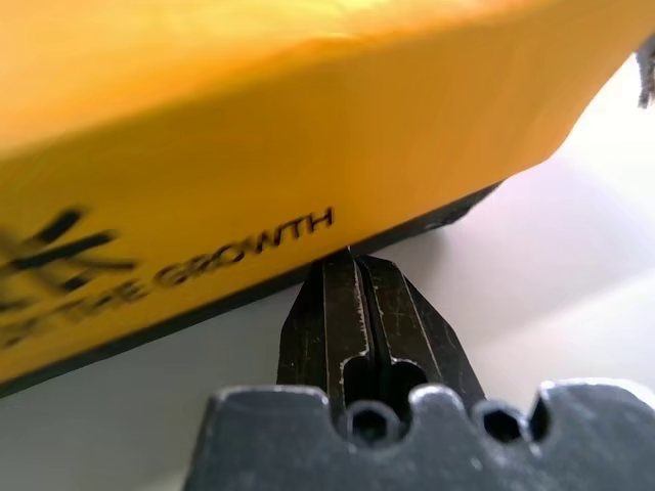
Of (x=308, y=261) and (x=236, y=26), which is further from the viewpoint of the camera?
(x=308, y=261)

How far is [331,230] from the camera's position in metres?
0.07

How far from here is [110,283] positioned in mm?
65

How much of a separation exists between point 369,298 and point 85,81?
5.5cm

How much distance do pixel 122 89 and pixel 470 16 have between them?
4.9cm

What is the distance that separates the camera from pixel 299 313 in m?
0.07

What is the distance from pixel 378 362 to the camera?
0.204 feet

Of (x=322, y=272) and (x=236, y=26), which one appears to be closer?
(x=236, y=26)

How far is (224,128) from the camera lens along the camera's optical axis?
6.0 centimetres

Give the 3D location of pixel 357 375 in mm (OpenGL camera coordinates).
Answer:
(5, -20, -60)

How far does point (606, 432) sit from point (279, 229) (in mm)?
51

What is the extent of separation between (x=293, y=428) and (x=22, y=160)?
0.05 meters

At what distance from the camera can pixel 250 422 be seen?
47 millimetres

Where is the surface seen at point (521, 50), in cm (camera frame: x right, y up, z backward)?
(3.1, 3.1, -6.3)

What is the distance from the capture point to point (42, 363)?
0.07 m

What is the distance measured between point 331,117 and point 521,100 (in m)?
0.03

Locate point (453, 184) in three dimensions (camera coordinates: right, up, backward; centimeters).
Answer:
(2.5, 1.2, -7.6)

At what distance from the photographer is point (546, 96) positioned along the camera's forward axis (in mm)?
69

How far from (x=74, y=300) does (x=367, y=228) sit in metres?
0.05

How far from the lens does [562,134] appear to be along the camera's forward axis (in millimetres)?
78
